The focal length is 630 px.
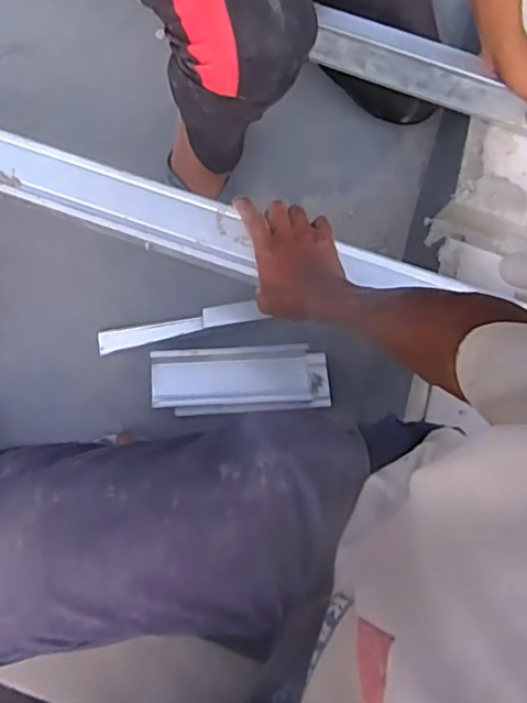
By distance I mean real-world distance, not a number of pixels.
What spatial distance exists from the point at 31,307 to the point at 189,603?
0.59 m

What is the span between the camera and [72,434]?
3.065 feet

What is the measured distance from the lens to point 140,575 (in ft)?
1.39

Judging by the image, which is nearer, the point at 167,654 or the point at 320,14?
the point at 167,654

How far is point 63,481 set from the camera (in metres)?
0.42

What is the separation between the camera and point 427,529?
0.32 m

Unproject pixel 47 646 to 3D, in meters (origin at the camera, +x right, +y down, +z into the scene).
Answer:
(-0.135, 0.177, 0.414)

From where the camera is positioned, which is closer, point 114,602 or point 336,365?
point 114,602

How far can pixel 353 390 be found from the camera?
886 millimetres

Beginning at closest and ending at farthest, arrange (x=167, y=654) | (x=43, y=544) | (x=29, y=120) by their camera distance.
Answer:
(x=43, y=544) < (x=167, y=654) < (x=29, y=120)

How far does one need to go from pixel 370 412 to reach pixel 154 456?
470 mm

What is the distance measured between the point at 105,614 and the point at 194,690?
27.4cm

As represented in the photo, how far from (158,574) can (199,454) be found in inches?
3.30

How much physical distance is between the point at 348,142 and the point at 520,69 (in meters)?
0.31

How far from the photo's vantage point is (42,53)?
3.107 ft

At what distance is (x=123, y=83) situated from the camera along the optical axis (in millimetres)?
978

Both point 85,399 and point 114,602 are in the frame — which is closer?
point 114,602

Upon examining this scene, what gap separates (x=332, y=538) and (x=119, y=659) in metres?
0.28

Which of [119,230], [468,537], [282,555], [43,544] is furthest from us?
[119,230]

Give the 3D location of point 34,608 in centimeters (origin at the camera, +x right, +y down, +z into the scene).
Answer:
(-13.7, 14.8, 39.3)

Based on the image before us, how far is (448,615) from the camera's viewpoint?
281mm

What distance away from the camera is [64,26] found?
3.070 ft

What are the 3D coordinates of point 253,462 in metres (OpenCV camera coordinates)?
(-0.009, 0.078, 0.485)
